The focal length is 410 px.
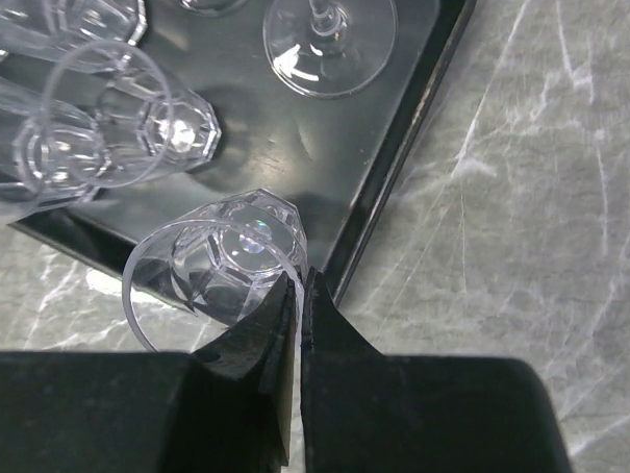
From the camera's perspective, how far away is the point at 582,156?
213 millimetres

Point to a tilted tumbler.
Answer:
(234, 258)

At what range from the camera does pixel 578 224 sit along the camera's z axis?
218mm

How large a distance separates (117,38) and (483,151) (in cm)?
22.5

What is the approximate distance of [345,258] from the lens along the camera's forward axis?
0.233 m

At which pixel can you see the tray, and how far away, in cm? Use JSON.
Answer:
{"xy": [277, 139], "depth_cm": 23.8}

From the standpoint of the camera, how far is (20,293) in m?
0.283

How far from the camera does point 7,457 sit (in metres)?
0.029

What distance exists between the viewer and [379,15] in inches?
8.54

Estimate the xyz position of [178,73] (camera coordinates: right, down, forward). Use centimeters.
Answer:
(-8.2, -9.8, 24.2)

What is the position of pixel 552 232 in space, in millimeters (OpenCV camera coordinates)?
(129, -2, 221)

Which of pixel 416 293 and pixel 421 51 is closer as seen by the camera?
pixel 421 51

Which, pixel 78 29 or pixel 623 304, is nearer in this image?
pixel 623 304

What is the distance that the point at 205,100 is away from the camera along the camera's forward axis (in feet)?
0.791

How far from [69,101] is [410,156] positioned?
21.5cm

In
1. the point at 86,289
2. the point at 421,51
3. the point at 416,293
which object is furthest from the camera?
the point at 86,289

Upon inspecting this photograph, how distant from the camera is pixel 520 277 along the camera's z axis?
0.227 metres

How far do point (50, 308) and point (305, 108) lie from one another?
0.724 feet

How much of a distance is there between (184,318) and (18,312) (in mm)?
126
